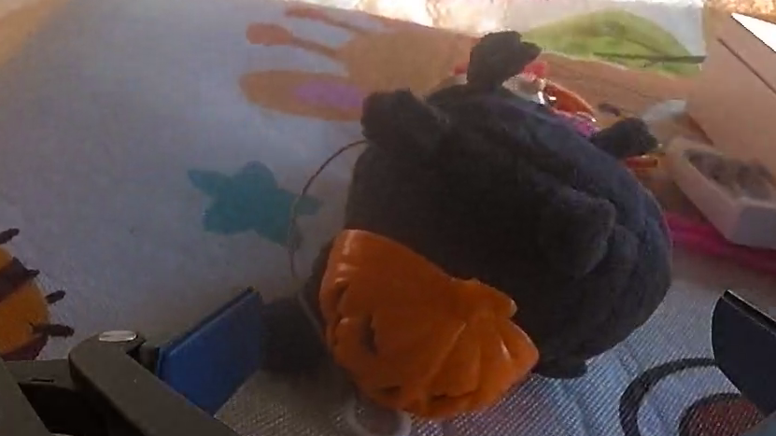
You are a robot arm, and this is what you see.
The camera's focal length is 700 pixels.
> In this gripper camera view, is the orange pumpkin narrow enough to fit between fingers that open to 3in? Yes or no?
Yes
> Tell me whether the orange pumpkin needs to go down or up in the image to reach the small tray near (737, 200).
Up
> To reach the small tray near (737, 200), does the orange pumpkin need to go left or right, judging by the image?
Right
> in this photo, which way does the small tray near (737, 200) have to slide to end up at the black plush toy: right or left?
Left
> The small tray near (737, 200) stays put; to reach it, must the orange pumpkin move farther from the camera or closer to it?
Farther
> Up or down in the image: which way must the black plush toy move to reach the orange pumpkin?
Down
